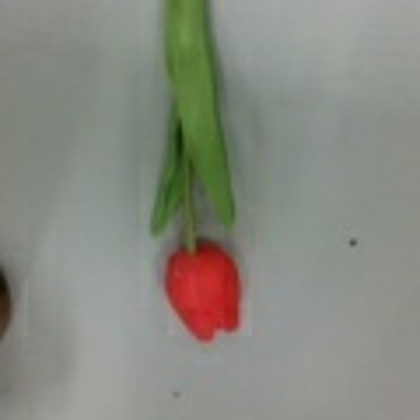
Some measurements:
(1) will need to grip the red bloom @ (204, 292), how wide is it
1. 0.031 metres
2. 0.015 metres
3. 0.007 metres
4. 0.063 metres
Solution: 1.
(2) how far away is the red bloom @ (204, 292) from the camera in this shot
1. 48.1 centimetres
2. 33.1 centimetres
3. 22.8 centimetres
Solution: 3.
